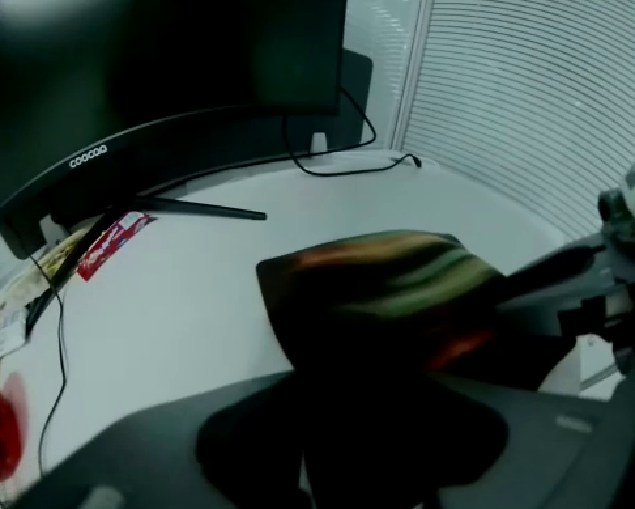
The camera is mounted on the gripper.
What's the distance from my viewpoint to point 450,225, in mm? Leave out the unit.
250
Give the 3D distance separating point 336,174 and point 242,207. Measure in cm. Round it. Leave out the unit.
19
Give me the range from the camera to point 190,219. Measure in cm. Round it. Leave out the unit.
22
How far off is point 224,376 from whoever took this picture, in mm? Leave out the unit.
106
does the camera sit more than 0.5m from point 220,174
no
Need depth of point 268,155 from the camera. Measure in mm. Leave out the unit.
383
